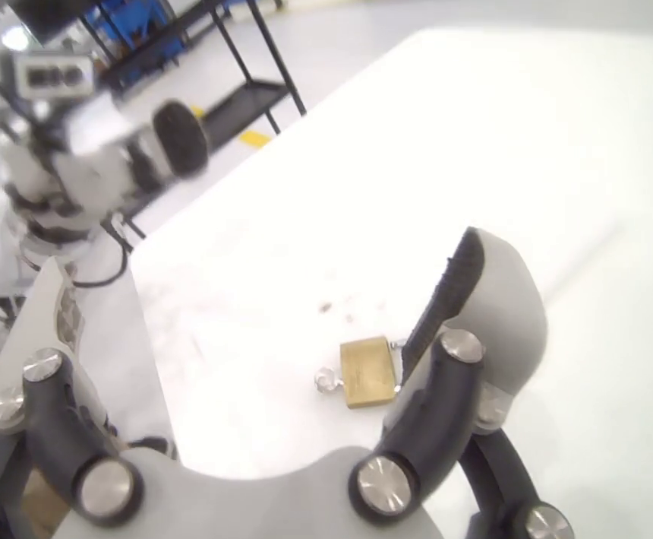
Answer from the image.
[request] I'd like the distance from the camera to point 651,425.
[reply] 20.3cm.
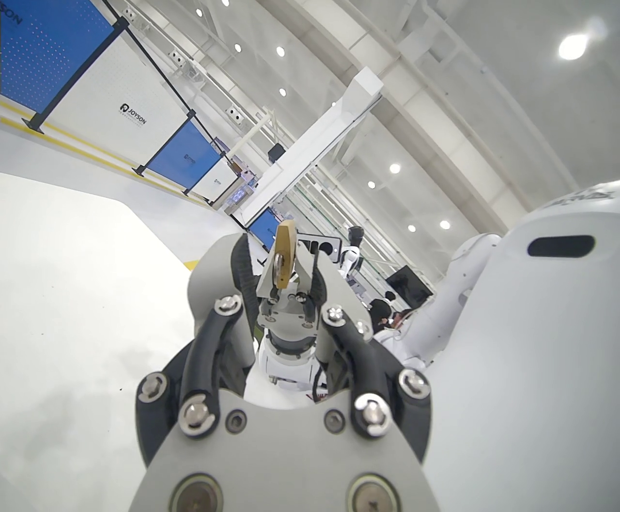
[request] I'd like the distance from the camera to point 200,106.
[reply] 588.9cm.
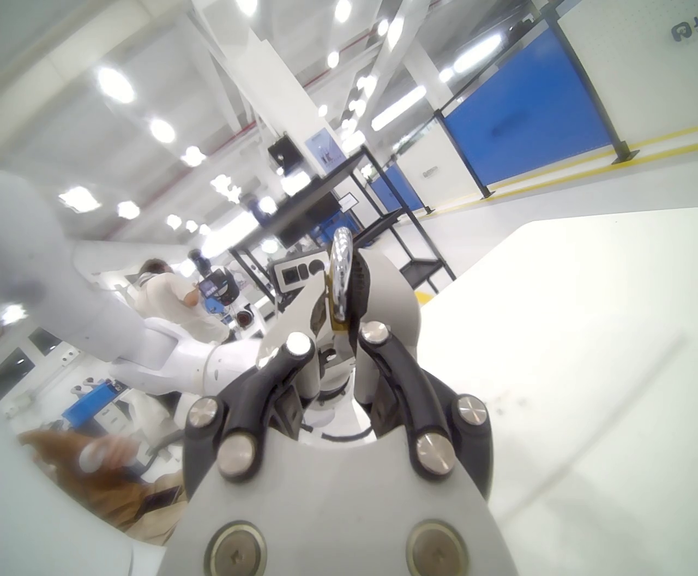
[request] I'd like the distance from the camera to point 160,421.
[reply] 129.2cm.
